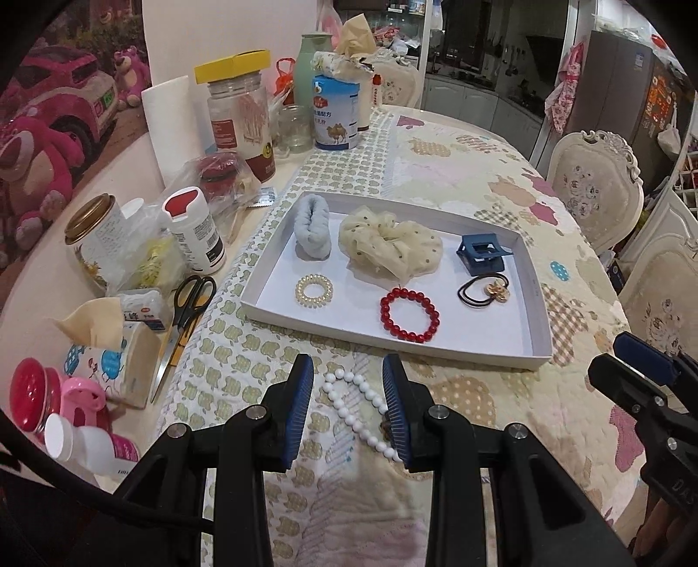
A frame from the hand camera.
**Question:** Answer this for the image: the point at column 462, row 250 closer to the camera than the point at column 154, row 415? Return a boolean.
**Answer:** False

**Question:** Could you tell me how far apart the point at column 268, row 370 and the point at column 425, row 314 really are in cm?
**Answer:** Roughly 17.3 cm

**Question:** Which is further into the scene, the point at column 302, row 73 or the point at column 268, row 370?
**Answer:** The point at column 302, row 73

**Question:** Estimate the distance between the camera and the point at column 425, row 314. Give it in cm.
**Answer:** Roughly 28.4 cm

**Question:** Work out how far the point at column 530, row 172 is from the camera's viewpoint. Give it in cm.
**Answer:** Roughly 56.9 cm

**Question:** Depth reading at the point at column 479, row 276 in cm?
**Answer:** Roughly 31.9 cm

